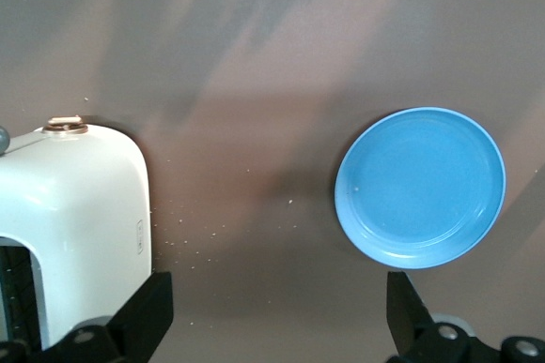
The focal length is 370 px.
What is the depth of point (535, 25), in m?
0.406
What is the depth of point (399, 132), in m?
0.421
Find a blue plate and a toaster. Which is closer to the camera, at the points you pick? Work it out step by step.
Blue plate: pixel (420, 187), depth ≈ 44.0 cm
Toaster: pixel (76, 208), depth ≈ 28.3 cm
Comparison: 28.3 < 44.0
Closer: toaster
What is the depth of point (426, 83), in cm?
41.6
